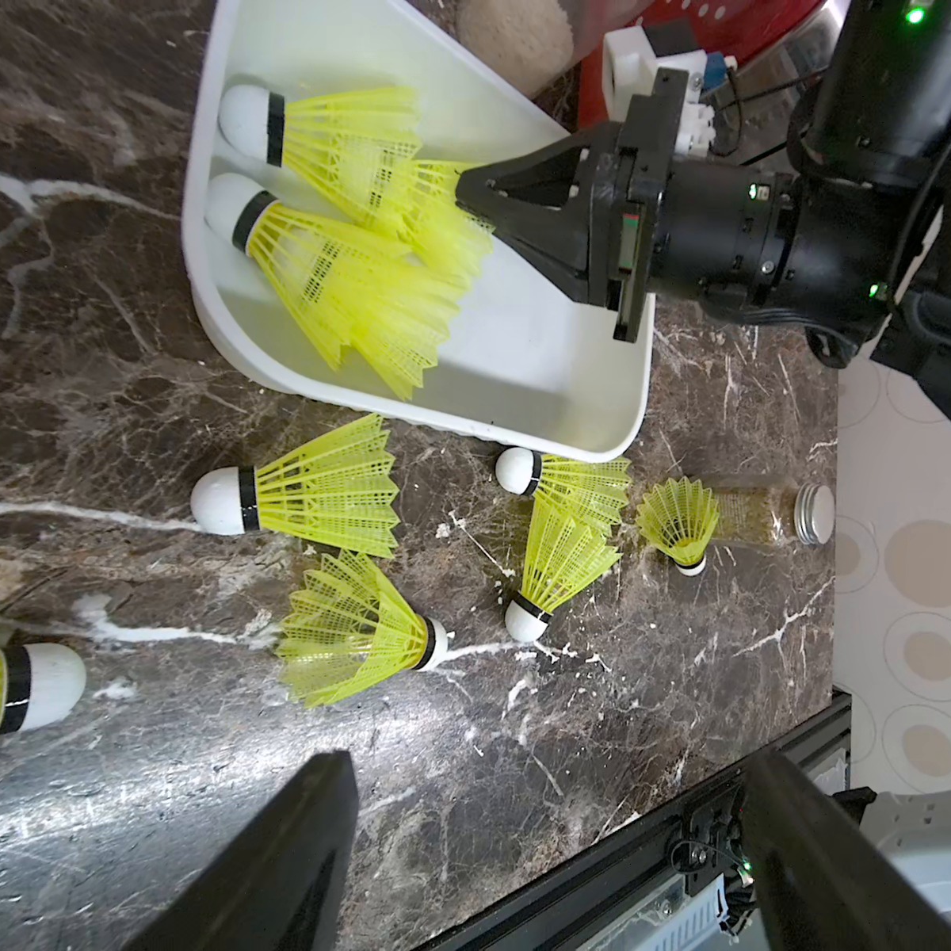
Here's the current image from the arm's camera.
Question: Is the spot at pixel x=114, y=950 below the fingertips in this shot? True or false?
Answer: True

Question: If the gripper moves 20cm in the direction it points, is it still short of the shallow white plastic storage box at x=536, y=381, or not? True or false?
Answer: True

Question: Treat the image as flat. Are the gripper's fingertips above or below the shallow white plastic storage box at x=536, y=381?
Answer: Below

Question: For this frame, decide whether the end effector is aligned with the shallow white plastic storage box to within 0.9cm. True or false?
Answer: False

